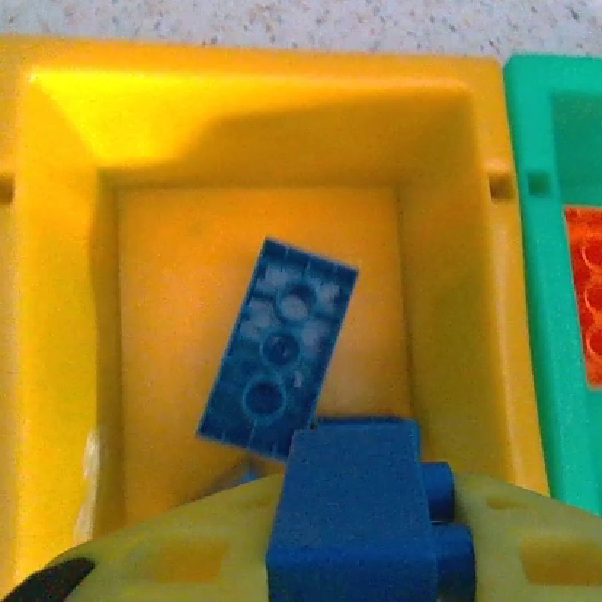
Prompt: Is the yellow bin at pixel [34, 310] right or left of the gripper's fingertips from this viewpoint?
Response: left

Prompt: Without moving the flat blue brick at pixel [278, 342], would the gripper need to be moved left to get in line with it?
Response: yes

Prompt: Hey, if I nudge the gripper 0.8 inches forward, are the fingertips going to end up short of the yellow bin at pixel [34, 310]?
Response: yes

Prompt: The yellow bin at pixel [34, 310] stays put while the flat blue brick at pixel [278, 342] is moved to it. Is that move closer to the camera or farther from the camera?
Response: closer

